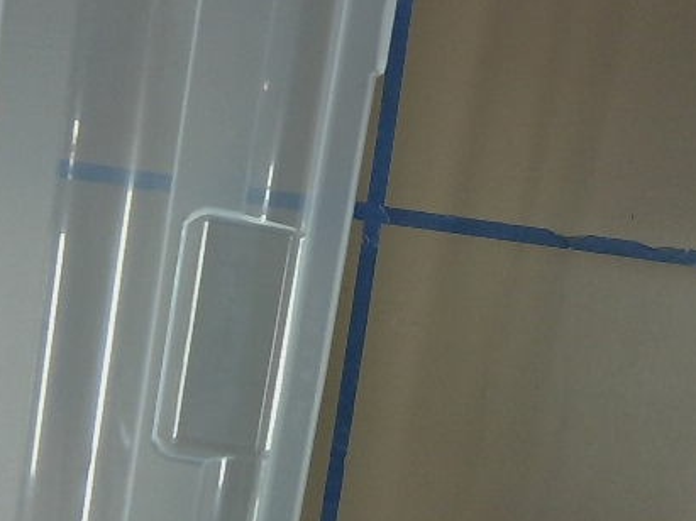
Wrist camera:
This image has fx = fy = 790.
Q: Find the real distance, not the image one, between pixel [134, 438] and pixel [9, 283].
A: About 0.114m
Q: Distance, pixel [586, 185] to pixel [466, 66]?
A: About 0.097m
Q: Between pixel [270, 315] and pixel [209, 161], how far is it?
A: About 0.094m
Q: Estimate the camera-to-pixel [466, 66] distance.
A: About 0.441m
